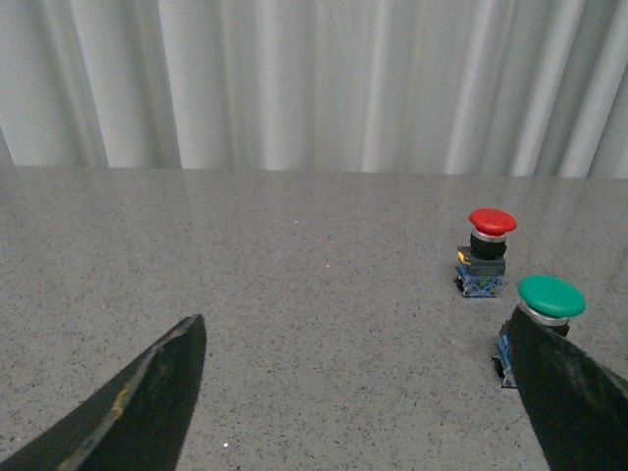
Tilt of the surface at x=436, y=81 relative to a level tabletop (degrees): 89°
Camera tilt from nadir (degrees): 62°
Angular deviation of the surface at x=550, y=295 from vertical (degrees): 87°
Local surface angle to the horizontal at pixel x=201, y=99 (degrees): 90°
